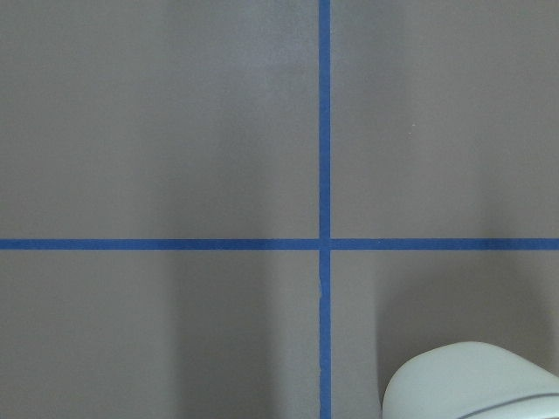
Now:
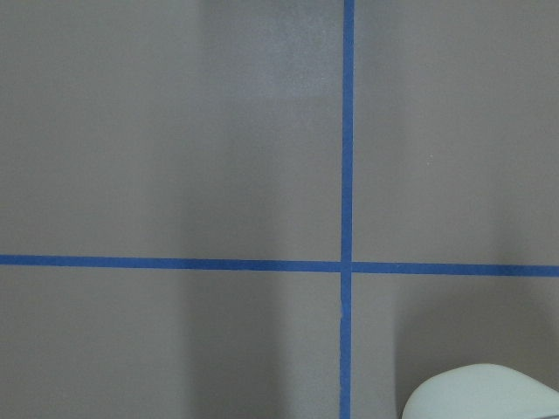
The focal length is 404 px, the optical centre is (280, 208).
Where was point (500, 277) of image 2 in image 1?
[485, 251]
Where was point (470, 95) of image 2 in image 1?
[454, 60]
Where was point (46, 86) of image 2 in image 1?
[5, 59]
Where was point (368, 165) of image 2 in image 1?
[346, 136]
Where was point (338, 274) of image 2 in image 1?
[317, 252]
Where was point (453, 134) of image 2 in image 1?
[436, 102]
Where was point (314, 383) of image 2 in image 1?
[293, 365]
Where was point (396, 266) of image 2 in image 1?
[377, 242]
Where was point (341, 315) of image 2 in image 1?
[320, 294]
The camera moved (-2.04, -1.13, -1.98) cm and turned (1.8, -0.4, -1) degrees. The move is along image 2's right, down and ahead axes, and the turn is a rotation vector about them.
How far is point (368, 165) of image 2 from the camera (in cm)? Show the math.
In image 1: (346, 136)
Lens distortion: small
Without the rotation = (346, 136) rotated by (-1.8, 0.4, 1) degrees = (350, 150)
Parallax in x = 350 − 368 = -18 px
Pixels from centre = 350 − 280 = 70 px
Depth = (focal length × move right − pixels from centre × move ahead) ÷ parallax = (404 × (-2.04) − 70 × (-1.98)) ÷ (-18) = (-824.16 − (-138.6)) ÷ (-18) = -685.56 ÷ (-18) = 38.1 cm
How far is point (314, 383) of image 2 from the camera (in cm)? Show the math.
In image 1: (293, 365)
Lens distortion: small
Without the rotation = (293, 365) rotated by (-1.8, 0.4, 1) degrees = (293, 380)
Parallax in x = 293 − 314 = -21 px
Pixels from centre = 293 − 280 = 13 px
Depth = (focal length × move right − pixels from centre × move ahead) ÷ parallax = (404 × (-2.04) − 13 × (-1.98)) ÷ (-21) = (-824.16 − (-25.74)) ÷ (-21) = -798.42 ÷ (-21) = 38.0 cm
